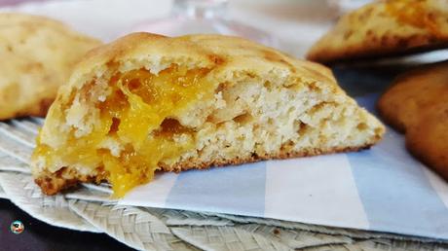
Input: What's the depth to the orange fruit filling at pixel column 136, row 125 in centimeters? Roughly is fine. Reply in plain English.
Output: I'd say 20 cm.
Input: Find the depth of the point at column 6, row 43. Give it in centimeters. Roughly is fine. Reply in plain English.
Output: Looks like 24 cm.
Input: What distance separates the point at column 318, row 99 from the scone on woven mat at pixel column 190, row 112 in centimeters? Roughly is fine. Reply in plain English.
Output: It comes to 3 cm.
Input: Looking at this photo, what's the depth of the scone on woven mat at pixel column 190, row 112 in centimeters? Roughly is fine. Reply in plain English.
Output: Roughly 20 cm.
